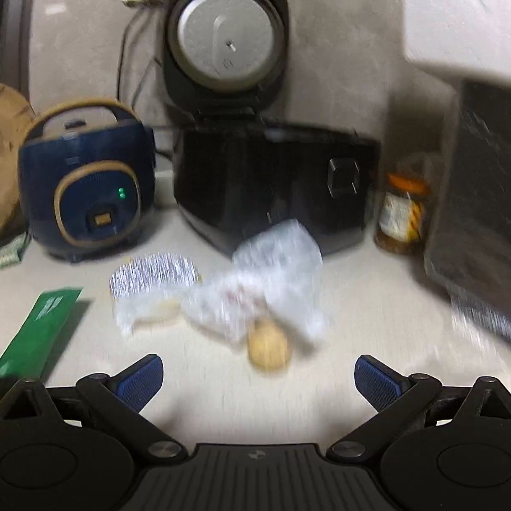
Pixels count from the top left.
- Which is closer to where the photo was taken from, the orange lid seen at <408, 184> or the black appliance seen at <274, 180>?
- the black appliance
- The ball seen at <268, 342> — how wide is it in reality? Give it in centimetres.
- around 3.6 cm
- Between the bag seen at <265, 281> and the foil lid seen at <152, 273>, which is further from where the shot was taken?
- the foil lid
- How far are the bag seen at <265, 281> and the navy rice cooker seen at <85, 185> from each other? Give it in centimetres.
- around 24.8 cm
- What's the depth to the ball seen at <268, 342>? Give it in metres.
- around 0.249 m
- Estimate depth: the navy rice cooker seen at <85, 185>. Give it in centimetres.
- around 32.9 cm
